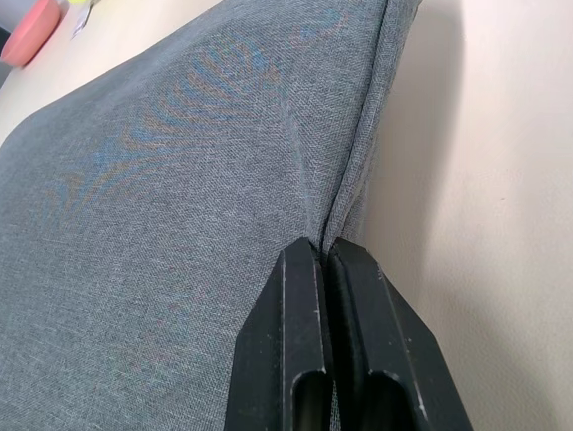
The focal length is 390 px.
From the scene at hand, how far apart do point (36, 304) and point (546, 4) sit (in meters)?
0.21

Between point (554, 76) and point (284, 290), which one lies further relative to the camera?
point (554, 76)

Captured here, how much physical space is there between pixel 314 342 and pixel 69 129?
0.17 meters

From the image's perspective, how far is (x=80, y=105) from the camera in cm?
19.6

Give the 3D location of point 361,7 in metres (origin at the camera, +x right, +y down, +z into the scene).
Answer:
(0.022, -0.061, 0.115)

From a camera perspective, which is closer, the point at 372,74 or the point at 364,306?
the point at 364,306

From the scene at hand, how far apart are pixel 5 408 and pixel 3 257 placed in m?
0.07

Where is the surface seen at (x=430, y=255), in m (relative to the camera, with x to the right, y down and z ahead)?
(0.044, 0.012, 0.121)

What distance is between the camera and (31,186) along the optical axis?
18.2cm

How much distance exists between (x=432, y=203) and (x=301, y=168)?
0.167 feet

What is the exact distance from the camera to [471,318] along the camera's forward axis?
108 millimetres

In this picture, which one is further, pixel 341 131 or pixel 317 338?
pixel 341 131

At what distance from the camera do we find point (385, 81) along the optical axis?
0.354 ft

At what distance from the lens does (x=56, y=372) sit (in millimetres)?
124

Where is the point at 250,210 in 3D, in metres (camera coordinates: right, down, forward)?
(-0.010, -0.001, 0.110)

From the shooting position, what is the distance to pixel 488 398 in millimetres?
97

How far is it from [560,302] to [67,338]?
0.14 m

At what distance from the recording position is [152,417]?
0.10 m

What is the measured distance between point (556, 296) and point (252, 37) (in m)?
0.12

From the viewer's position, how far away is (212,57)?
0.14 m

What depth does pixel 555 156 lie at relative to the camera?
4.53 inches
